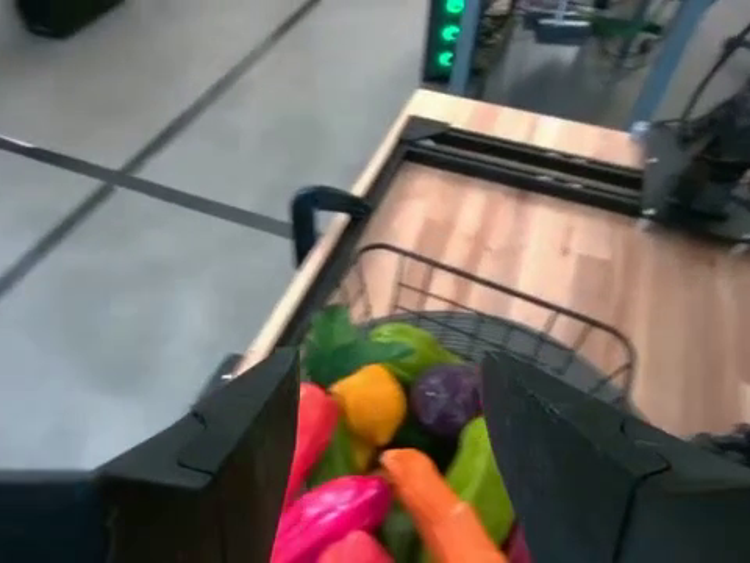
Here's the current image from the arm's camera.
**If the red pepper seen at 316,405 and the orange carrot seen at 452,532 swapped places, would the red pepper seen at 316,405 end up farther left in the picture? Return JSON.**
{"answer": "no"}

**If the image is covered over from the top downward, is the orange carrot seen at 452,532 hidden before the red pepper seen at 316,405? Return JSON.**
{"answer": "no"}

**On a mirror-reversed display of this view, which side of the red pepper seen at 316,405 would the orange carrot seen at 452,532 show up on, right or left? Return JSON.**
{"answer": "left"}

